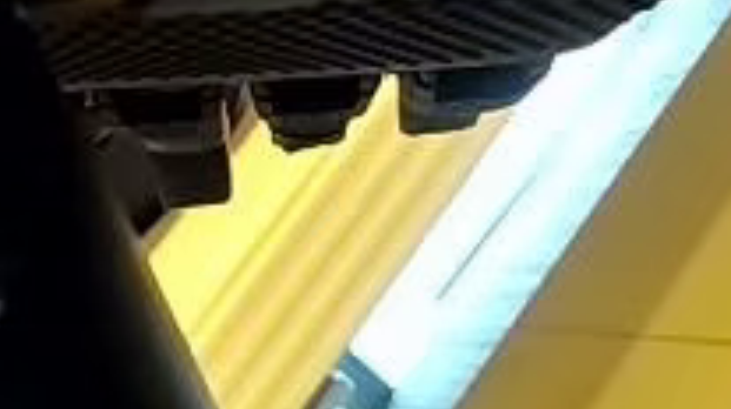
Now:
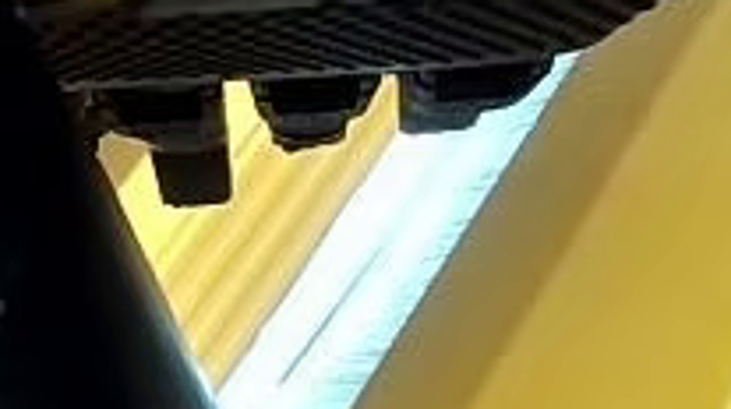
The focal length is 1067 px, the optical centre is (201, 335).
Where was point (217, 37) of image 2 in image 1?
on the gripper
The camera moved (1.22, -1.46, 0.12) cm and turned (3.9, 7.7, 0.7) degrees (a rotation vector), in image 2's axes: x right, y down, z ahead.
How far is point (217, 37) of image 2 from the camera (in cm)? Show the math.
In image 1: it moves with the camera, so can't triangulate
Depth ≈ 7.3 cm
